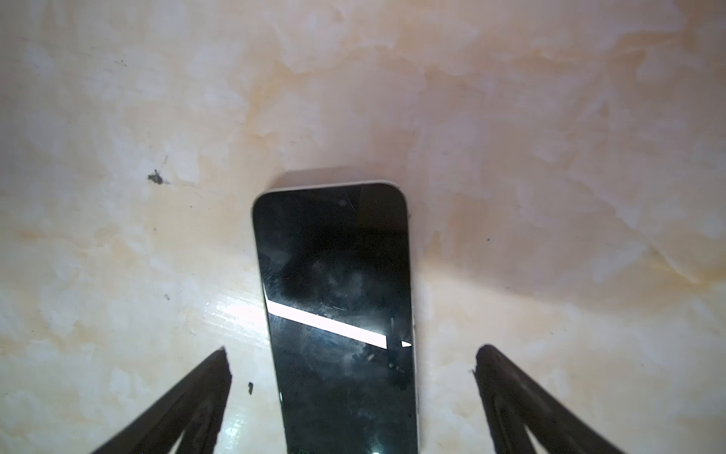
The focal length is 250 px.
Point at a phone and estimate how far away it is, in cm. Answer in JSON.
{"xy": [331, 235], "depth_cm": 11.5}
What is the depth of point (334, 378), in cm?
12.9
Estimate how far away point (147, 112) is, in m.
0.122
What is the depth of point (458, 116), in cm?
10.9
